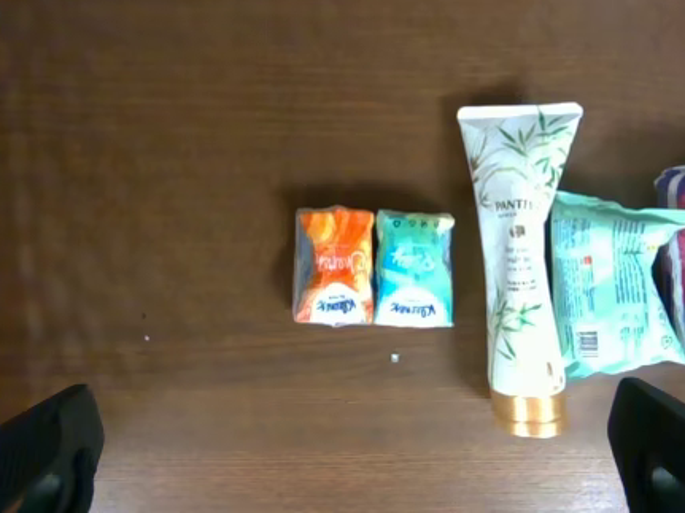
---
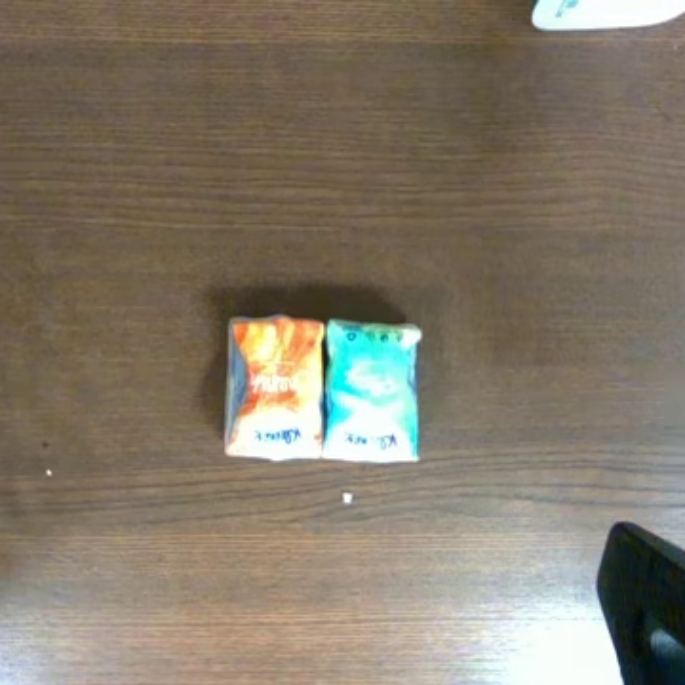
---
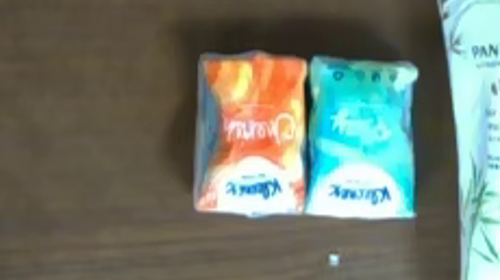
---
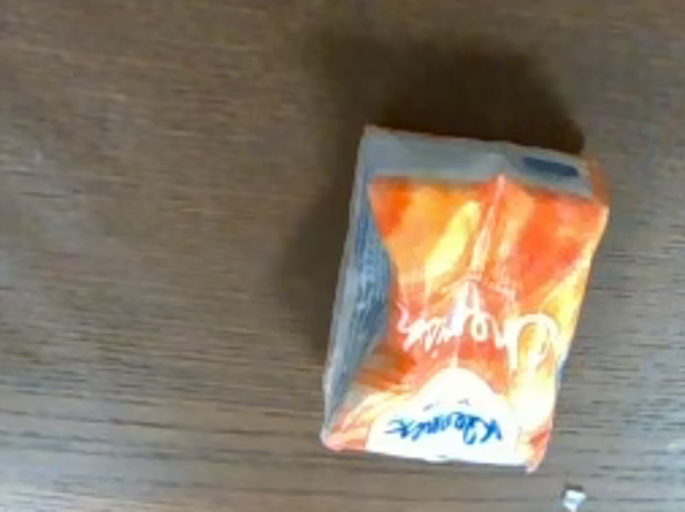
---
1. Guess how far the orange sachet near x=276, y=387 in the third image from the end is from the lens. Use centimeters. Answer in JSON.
{"result_cm": 32.8}
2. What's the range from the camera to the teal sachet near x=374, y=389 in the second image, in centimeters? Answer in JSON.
{"result_cm": 32.6}
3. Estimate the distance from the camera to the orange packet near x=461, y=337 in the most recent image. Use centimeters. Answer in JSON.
{"result_cm": 18.6}
